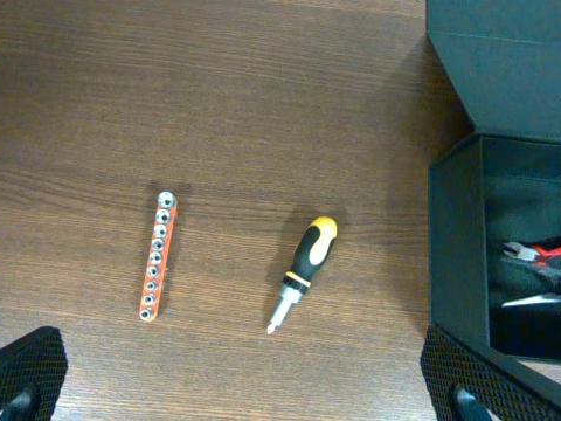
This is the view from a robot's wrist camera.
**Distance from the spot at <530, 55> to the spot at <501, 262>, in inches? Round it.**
10 in

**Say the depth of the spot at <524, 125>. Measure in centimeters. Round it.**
35 cm

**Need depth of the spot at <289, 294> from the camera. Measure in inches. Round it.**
14 in

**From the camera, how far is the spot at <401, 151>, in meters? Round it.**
0.42 m

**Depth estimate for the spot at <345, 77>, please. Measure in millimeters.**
432 mm

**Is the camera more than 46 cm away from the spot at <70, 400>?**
no

